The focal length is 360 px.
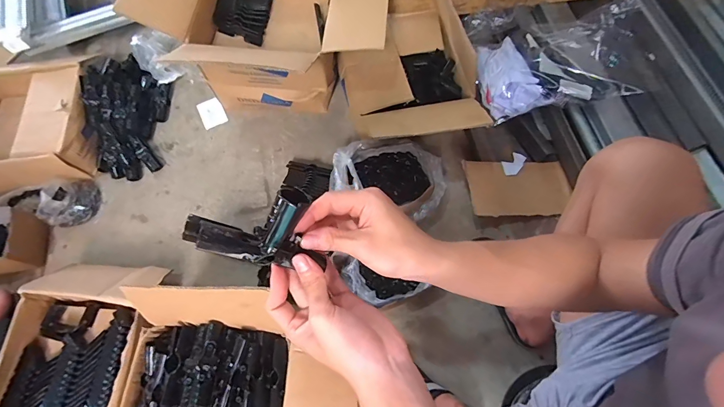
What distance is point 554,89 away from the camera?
0.861 metres

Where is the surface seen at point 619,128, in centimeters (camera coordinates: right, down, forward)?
(61.6, -18.0, 85.4)

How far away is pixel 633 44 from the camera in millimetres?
853

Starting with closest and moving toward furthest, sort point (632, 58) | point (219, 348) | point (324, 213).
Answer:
point (324, 213) → point (219, 348) → point (632, 58)

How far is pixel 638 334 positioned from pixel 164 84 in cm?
123.2

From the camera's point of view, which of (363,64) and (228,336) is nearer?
(228,336)

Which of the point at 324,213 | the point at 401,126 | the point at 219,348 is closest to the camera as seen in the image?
the point at 324,213

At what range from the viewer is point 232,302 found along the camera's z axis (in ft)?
1.999

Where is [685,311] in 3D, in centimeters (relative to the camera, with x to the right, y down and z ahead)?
(27.8, 9.3, 30.6)

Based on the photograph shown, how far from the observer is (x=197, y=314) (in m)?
0.646

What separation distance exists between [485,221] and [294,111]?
1.939 ft

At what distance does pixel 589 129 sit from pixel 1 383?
4.576 ft

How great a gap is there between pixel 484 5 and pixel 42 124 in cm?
120.4

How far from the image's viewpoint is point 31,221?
34.60 inches

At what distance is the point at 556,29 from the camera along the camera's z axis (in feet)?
2.962

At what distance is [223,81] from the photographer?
893 mm

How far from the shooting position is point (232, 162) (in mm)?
974

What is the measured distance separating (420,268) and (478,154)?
655 millimetres

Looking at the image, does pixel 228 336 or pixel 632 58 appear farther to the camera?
pixel 632 58

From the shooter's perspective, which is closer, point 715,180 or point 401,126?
point 401,126

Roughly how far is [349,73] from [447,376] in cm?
73.2

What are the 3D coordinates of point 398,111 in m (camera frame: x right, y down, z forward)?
(0.084, -0.215, 0.834)

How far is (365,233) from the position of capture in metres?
0.333
